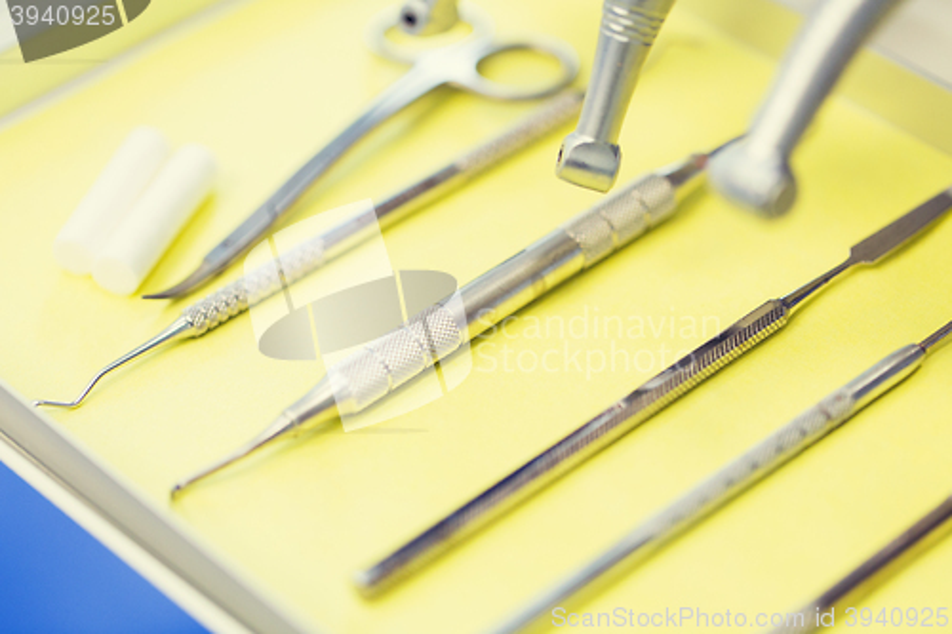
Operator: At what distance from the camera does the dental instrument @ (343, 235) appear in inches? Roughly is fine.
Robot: 11
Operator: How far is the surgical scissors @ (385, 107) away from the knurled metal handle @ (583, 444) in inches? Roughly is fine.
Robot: 4
